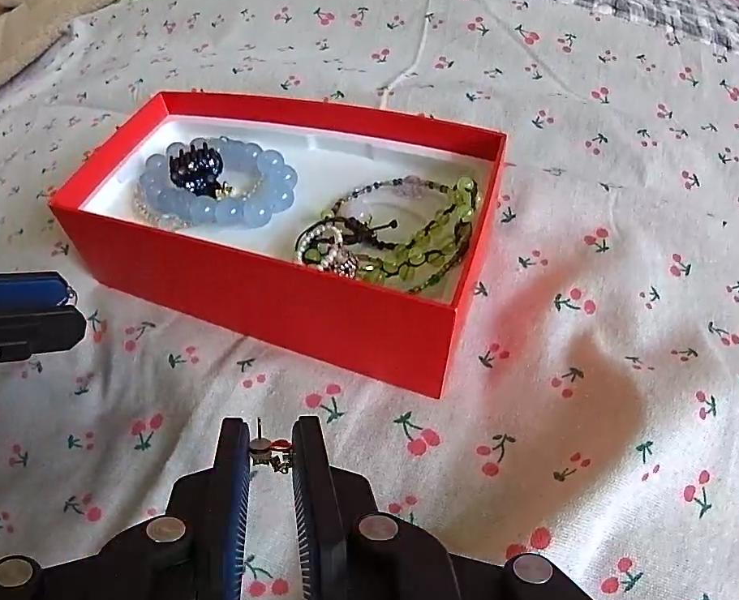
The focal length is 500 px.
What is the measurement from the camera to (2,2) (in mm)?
488

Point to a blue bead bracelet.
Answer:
[263,198]

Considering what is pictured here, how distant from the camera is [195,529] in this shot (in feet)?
0.24

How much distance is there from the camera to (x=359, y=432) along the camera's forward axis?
0.18 m

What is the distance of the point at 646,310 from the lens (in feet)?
0.64

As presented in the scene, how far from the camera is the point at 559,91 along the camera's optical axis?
0.978ft

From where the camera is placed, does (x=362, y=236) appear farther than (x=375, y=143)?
No

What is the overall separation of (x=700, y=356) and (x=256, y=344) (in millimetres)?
186

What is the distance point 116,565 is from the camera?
6.0cm

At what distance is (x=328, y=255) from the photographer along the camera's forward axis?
0.551 ft

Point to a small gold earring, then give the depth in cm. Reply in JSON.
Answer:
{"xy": [267, 449], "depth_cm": 11.5}

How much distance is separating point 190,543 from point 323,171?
6.77 inches

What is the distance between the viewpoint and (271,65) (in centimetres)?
30.9

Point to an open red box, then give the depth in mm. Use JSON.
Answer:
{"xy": [271, 295], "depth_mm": 171}

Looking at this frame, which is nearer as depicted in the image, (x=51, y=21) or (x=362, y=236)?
(x=362, y=236)

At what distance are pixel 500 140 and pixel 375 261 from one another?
7.2 centimetres

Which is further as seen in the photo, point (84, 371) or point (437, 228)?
point (84, 371)

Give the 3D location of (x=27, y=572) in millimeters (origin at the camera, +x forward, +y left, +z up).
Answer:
(53, 49, -42)

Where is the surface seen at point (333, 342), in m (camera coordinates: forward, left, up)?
(0.181, 0.013, -0.015)
